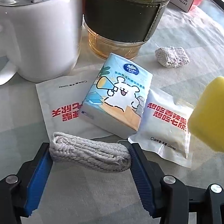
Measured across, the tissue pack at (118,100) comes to 5.1 centimetres.
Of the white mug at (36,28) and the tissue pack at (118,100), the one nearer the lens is the white mug.
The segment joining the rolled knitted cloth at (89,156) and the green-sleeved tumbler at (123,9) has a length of 12.1 centimetres.
